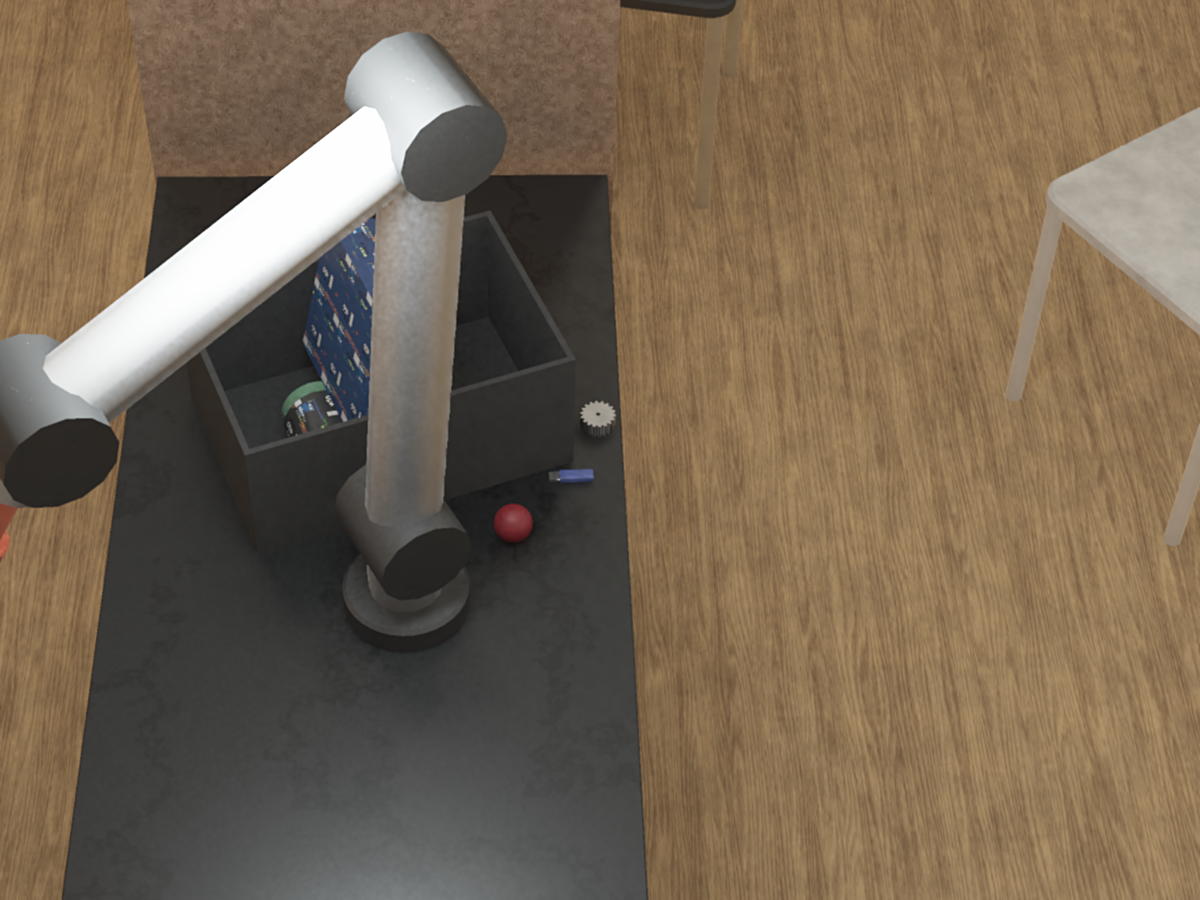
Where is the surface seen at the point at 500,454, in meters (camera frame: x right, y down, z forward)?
(-0.113, 0.005, 2.666)

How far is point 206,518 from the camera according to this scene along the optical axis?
8.719 ft

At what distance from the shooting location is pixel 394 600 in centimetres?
251.9

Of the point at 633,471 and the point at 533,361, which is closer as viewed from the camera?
the point at 533,361

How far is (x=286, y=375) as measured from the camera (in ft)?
9.197

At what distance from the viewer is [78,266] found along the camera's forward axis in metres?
4.132

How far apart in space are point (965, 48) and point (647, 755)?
70.28 inches

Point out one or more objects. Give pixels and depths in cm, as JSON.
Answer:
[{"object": "gear", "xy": [597, 419], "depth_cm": 274.8}, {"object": "plug", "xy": [571, 476], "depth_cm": 270.0}]

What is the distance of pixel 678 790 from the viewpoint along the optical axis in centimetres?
343.8

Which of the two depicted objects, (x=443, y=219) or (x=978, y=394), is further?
(x=978, y=394)

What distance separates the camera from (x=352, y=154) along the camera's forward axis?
6.734 feet

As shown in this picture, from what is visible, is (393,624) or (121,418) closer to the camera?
(393,624)

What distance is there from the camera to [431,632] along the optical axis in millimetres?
2524

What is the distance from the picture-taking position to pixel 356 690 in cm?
250.5

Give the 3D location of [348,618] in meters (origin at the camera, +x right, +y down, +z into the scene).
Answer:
(-0.273, 0.183, 2.556)

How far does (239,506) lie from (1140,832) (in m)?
1.491

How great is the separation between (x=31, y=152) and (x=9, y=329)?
456mm

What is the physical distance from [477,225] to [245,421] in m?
0.355
